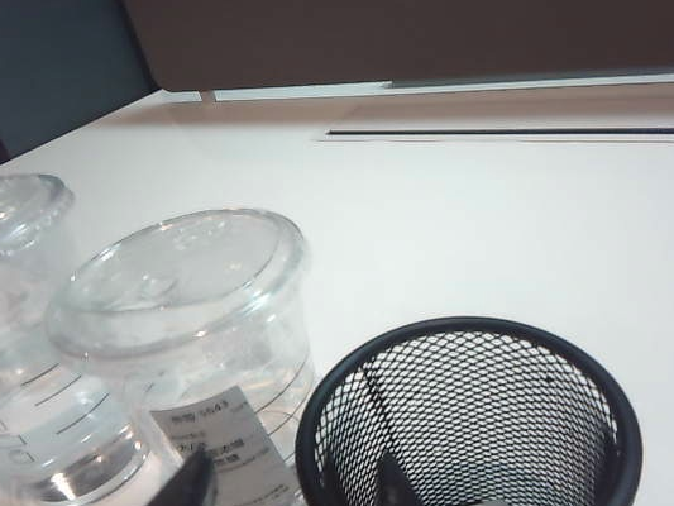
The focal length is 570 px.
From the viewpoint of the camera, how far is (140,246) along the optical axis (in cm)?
22.9

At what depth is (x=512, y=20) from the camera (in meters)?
0.638

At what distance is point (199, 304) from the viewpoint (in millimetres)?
190

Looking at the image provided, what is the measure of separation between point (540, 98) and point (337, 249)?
1.132 ft

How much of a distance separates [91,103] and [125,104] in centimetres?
21.7

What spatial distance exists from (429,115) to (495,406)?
51.7 centimetres

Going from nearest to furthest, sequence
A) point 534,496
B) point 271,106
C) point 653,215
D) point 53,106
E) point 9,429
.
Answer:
1. point 534,496
2. point 9,429
3. point 653,215
4. point 271,106
5. point 53,106

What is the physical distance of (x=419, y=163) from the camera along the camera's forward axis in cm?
56.1

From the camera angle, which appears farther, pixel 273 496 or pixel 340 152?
pixel 340 152

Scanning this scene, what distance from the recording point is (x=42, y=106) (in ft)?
9.678

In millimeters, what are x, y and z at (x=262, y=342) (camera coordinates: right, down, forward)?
(-25, 30, 197)

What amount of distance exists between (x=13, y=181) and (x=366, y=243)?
0.251 metres

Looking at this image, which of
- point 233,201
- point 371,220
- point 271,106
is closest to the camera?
point 371,220

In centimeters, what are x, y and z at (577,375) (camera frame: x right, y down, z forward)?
(7.1, 3.6, 16.9)

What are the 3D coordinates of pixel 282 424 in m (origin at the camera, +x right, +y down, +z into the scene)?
(-0.020, 0.065, 0.218)

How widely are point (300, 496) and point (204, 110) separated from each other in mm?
776

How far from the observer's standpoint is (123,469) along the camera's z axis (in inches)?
11.41

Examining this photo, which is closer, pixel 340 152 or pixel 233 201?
pixel 233 201

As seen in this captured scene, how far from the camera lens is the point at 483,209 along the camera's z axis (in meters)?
0.454

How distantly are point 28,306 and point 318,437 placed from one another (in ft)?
0.452

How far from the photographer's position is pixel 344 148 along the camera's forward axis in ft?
2.096

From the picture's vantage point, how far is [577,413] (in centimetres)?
17.4

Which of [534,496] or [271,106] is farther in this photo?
[271,106]
